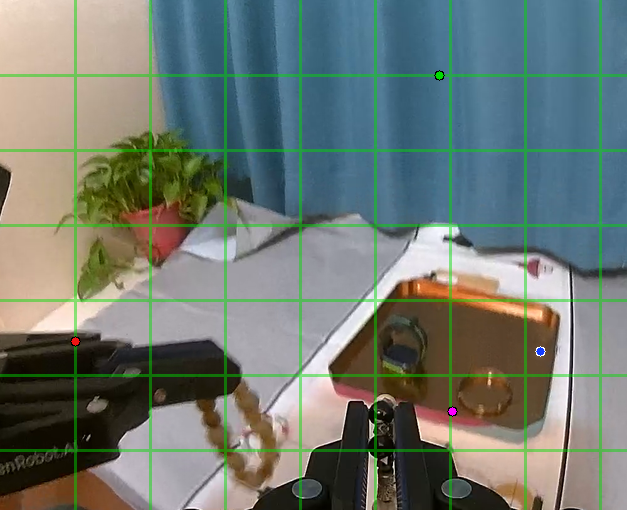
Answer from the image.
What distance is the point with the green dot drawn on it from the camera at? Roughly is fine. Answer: The z-distance from the camera to the point with the green dot drawn on it is 0.64 m.
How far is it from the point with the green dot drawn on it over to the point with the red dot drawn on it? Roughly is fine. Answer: The distance separating the point with the green dot drawn on it and the point with the red dot drawn on it is roughly 0.70 m.
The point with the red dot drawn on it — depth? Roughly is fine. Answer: The point with the red dot drawn on it has a depth from the camera of 0.15 m.
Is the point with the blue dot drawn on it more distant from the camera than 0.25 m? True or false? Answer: true
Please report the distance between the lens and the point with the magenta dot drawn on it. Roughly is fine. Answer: The distance between the lens and the point with the magenta dot drawn on it is 0.36 m.
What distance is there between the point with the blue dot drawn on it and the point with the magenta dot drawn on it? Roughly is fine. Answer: The segment joining the point with the blue dot drawn on it and the point with the magenta dot drawn on it has a length of 0.16 m.
